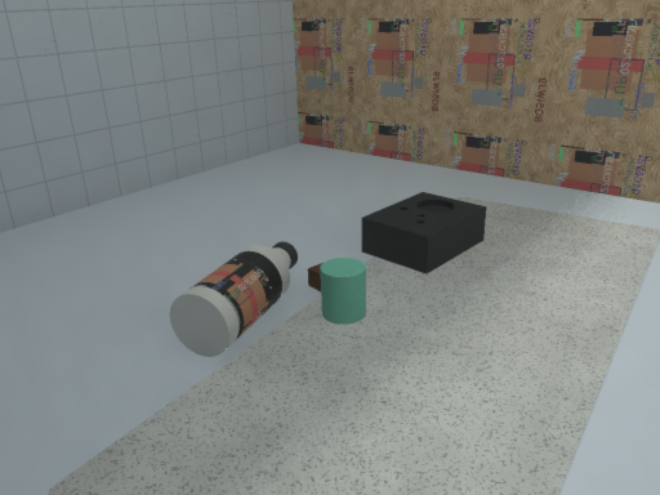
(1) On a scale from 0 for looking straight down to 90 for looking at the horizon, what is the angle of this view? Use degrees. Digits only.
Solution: 66
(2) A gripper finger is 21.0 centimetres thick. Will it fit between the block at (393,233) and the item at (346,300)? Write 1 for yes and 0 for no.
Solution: 0
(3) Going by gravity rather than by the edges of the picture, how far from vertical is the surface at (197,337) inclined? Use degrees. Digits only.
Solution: 0
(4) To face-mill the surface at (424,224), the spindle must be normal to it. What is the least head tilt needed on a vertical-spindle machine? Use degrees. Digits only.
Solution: 1
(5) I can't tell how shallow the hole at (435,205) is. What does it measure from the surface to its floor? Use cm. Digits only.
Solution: 0.7
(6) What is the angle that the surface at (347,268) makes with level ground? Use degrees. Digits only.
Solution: 0
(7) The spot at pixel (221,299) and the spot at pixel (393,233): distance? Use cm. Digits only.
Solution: 23.9
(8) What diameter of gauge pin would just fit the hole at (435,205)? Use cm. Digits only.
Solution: 4.6
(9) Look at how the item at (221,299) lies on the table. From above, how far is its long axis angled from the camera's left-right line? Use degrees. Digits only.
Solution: 66
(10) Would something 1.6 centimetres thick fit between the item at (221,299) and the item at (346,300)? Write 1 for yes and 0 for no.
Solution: 1
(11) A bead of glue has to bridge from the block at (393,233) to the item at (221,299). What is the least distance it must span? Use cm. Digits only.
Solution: 10.2
